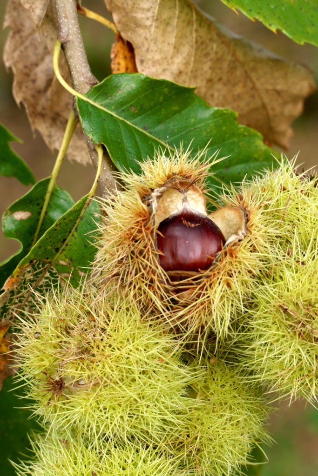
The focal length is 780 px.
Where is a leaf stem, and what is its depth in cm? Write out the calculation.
Pixel: (57, 168)
Endpoints: (32, 245), (73, 109)
Span in the image = sqrt((73 - 32)^2 + (245 - 109)^2) = 142 px
True span ≈ 6.2 cm
Distance = focal length * true span / span in the image = 780 * 6.2 / 142 = 34.1 cm
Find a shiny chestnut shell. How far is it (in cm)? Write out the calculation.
Pixel: (188, 241)
Endpoints: (158, 248), (222, 234)
Span in the image = sqrt((222 - 158)^2 + (248 - 234)^2) = 66 px
True span ≈ 2.4 cm
Distance = focal length * true span / span in the image = 780 * 2.4 / 66 = 28.4 cm
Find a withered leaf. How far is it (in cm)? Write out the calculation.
Pixel: (122, 56)
Endpoints: (118, 35), (125, 72)
Span in the image = sqrt((125 - 118)^2 + (72 - 35)^2) = 38 px
True span ≈ 1.8 cm
Distance = focal length * true span / span in the image = 780 * 1.8 / 38 = 36.9 cm
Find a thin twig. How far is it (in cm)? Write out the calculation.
Pixel: (97, 18)
Endpoints: (77, 6), (118, 32)
Span in the image = sqrt((118 - 77)^2 + (32 - 6)^2) = 49 px
True span ≈ 2.2 cm
Distance = focal length * true span / span in the image = 780 * 2.2 / 49 = 35.0 cm
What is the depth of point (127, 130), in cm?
33.1
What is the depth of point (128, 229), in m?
0.286
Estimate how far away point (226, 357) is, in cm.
29.9
